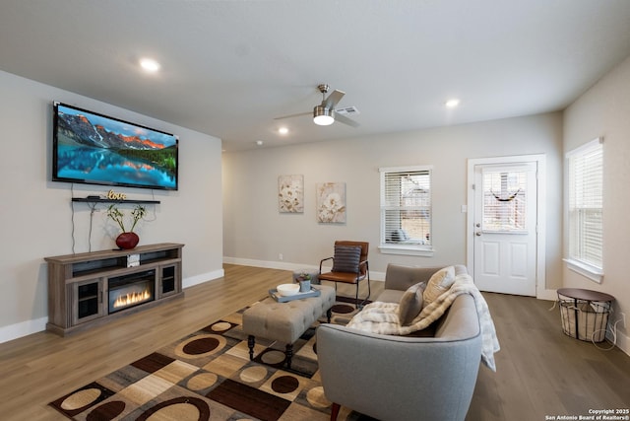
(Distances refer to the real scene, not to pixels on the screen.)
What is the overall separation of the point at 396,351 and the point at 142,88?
3744mm

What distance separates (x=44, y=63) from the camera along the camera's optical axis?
2.70 meters

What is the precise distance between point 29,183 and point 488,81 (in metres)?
5.23

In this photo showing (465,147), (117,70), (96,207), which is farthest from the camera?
(465,147)

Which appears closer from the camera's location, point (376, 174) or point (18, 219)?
point (18, 219)

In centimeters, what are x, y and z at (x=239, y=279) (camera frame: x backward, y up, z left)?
(-529, -133, 145)

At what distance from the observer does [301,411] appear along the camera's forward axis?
1850mm

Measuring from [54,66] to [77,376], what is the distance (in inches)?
115

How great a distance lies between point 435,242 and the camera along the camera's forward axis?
4.82 m

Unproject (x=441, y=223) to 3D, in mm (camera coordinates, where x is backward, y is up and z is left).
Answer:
(-4785, -223, -2201)

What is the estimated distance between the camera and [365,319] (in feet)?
7.36

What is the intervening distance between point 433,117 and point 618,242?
2624mm

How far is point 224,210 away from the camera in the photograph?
6.82m

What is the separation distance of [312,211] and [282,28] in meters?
3.97

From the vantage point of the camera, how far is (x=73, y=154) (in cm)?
329

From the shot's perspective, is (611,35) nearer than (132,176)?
Yes

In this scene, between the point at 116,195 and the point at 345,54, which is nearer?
the point at 345,54

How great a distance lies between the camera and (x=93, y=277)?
3.14 m

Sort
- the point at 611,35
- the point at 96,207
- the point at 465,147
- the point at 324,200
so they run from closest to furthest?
the point at 611,35, the point at 96,207, the point at 465,147, the point at 324,200

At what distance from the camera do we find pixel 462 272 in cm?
262

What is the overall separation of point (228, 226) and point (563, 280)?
6.43 m

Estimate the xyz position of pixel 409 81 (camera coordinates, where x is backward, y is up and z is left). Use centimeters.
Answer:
(-307, 144, -106)

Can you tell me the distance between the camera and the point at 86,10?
6.50 ft
